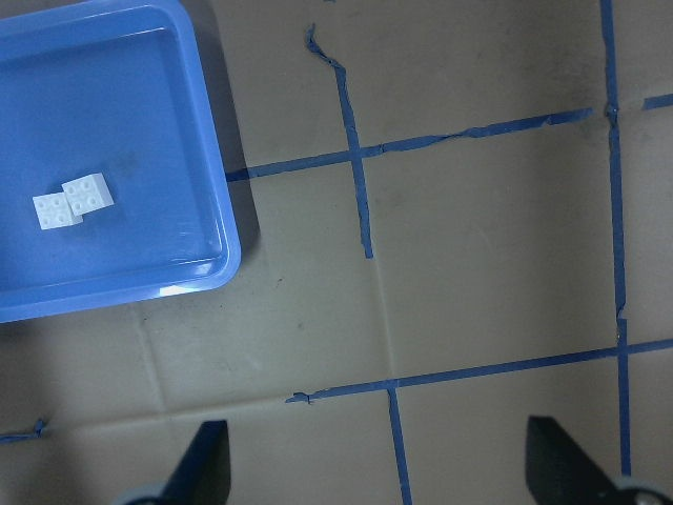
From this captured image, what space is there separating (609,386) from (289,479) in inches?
14.02

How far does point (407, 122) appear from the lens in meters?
0.450

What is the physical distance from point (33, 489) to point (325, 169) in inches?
19.54

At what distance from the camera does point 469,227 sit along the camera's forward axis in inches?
18.51

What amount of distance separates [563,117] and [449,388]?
0.289 m

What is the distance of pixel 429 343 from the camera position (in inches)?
19.60

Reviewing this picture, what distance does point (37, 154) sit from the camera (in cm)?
46.7

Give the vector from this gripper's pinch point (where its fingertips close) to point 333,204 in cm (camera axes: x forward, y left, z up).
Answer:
(30.9, 2.0, 10.3)

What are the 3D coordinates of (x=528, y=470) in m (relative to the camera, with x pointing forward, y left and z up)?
(0.144, -0.055, -0.066)

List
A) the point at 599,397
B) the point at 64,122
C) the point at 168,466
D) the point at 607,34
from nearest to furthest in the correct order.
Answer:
the point at 607,34
the point at 64,122
the point at 599,397
the point at 168,466

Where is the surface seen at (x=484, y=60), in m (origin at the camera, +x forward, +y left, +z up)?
(0.436, -0.127, 0.169)

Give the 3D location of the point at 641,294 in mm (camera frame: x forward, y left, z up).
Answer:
(480, -296, -45)

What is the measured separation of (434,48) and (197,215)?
27.1 centimetres

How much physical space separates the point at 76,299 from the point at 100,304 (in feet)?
0.079

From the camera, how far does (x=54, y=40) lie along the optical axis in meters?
0.433

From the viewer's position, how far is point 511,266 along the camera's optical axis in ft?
1.567

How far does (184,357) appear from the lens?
510mm

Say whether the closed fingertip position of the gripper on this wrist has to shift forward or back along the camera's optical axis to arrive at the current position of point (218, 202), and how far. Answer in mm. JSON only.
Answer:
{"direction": "forward", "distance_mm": 282}

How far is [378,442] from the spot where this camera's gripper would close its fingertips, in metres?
0.396

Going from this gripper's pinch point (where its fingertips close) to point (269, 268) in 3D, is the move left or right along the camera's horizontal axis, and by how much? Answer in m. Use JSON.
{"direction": "left", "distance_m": 0.084}

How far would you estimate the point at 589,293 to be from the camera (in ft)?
1.580

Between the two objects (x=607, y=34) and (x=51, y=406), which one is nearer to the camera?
(x=607, y=34)

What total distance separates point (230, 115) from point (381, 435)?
1.191 ft

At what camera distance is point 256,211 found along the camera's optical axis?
0.472 meters

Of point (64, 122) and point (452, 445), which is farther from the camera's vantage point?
point (452, 445)

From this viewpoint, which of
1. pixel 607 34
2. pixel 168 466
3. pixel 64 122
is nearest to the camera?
pixel 607 34

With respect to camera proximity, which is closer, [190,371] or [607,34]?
[607,34]
